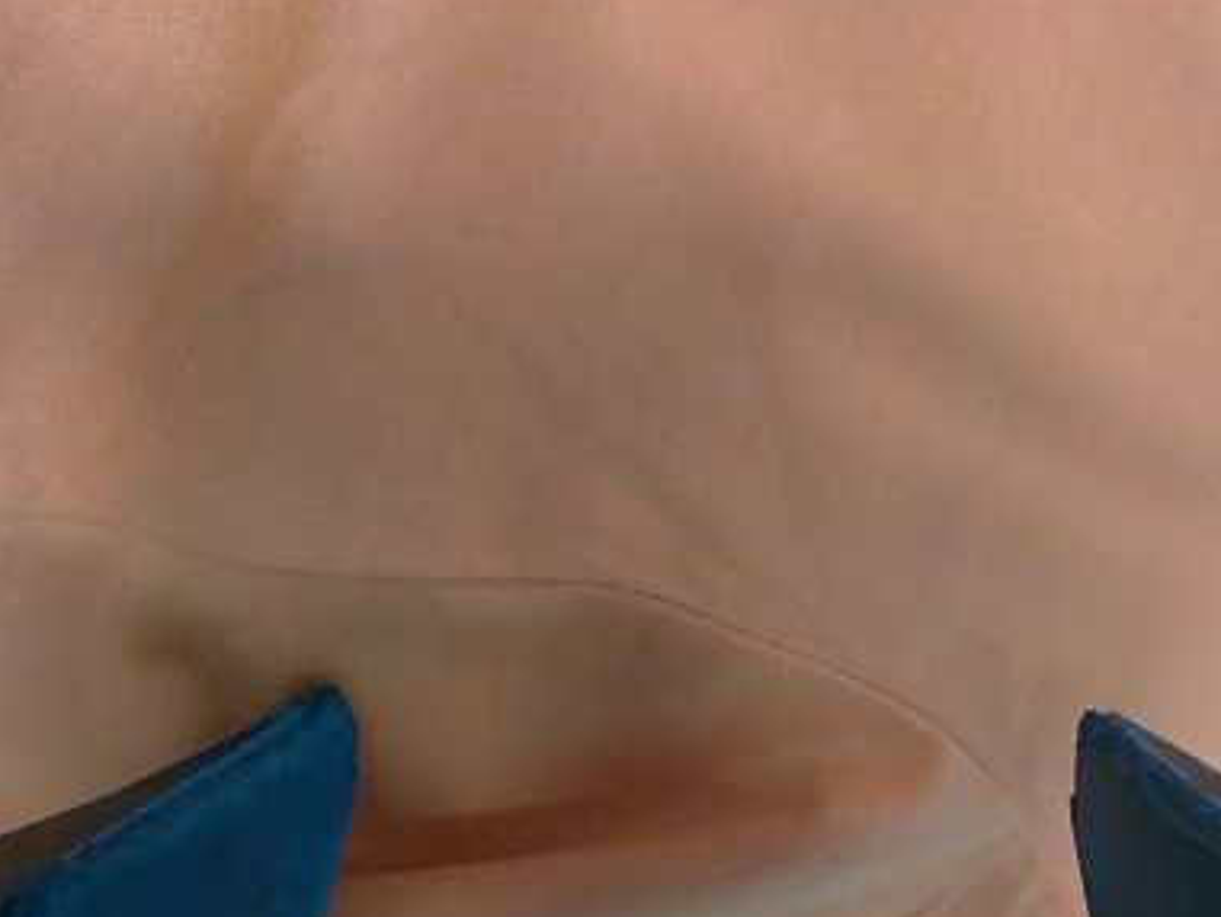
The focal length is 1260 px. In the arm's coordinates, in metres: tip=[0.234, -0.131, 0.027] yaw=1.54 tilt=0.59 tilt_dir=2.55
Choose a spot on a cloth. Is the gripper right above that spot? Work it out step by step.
Cloth: pixel (745, 312)
Where the gripper would land: (669, 673)
Error right in the image: about 0.010 m
Error up in the image: about 0.046 m
Image right, in the arm's axes = (cos(yaw), sin(yaw)) = (cos(1.54), sin(1.54)) = (0.031, 1.000)
Image up, in the arm's axes = (-sin(yaw), cos(yaw)) = (-1.000, 0.031)
Move = error right * image right + error up * image up = 0.010 * (0.031, 1.000) + 0.046 * (-1.000, 0.031) = (-0.046, 0.011) m
Goal = tip + move = (0.234, -0.131) + (-0.046, 0.011) = (0.188, -0.120) m
Length of the move = sqrt((-0.046)^2 + 0.011^2) = 0.047 m
Lined up (within 0.02 m)? 0.047 >= 0.02, so no
